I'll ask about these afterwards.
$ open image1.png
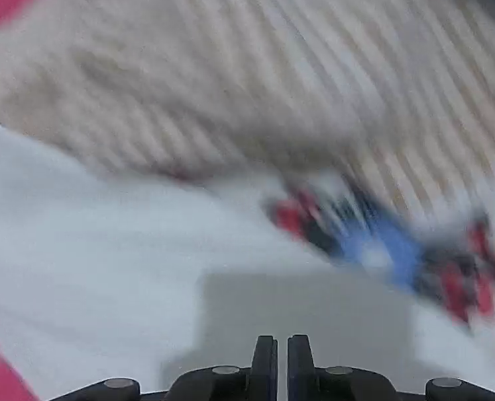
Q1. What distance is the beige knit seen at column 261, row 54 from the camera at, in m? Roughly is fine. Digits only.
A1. 0.18

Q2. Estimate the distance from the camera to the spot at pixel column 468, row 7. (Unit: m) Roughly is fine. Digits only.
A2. 0.18

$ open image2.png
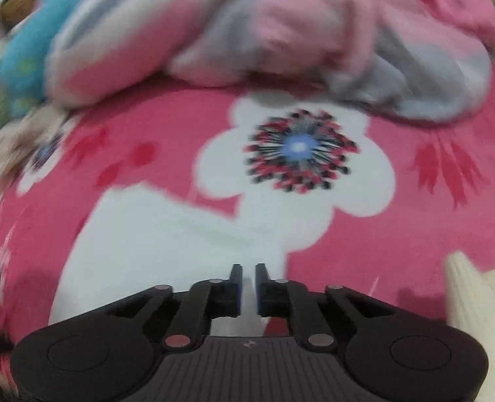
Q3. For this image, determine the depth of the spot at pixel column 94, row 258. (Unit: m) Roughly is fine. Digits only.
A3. 0.25

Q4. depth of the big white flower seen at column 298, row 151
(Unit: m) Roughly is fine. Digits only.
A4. 0.27

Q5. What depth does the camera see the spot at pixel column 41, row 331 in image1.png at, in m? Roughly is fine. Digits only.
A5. 0.24

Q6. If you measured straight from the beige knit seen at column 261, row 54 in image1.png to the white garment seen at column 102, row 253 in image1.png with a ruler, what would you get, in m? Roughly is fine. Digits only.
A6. 0.14

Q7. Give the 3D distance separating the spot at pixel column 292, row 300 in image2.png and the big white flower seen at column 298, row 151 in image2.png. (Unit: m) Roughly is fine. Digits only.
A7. 0.21

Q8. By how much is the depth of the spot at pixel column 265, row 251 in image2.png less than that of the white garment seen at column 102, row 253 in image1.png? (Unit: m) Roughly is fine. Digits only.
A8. 0.04

